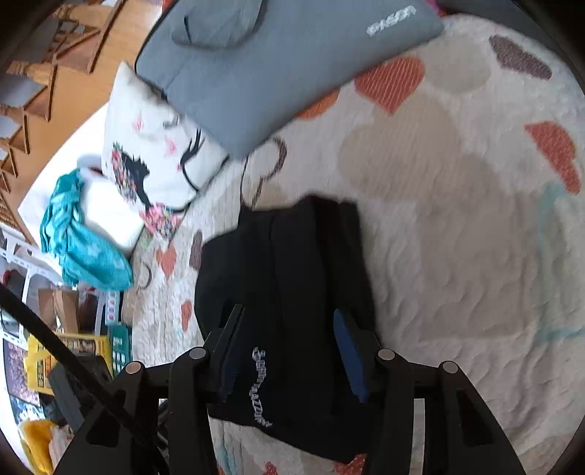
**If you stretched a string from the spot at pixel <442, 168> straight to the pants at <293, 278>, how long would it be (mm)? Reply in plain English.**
A straight line from the spot at pixel <442, 168> to the pants at <293, 278> would be 133mm long.

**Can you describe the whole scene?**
A wide-angle view looks down at a bed covered with a pale, heart-patterned quilt, with a dark folded garment in the middle. A gray fabric item and a patterned pillow are beyond it, and a bright teal bundle sits to the left. Boxes and other clutter fill the left edge, and dark gripper fingers reach in from the bottom.

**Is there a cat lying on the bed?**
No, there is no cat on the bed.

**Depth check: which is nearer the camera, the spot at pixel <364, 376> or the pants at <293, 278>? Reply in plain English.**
Of the spot at pixel <364, 376> and the pants at <293, 278>, nearest the camera position is the spot at pixel <364, 376>.

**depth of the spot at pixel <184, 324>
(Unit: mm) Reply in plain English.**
The distance from the camera to the spot at pixel <184, 324> is 384mm.

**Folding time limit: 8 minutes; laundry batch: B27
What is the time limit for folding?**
The folding time limit is 8 minutes.

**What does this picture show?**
A dark folded garment lies on a light bedspread patterned with hearts, with a gripper's dark fingers at the bottom of the view.

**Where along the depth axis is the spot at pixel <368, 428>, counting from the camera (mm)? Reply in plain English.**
The scene depth at the spot at pixel <368, 428> is 101mm.

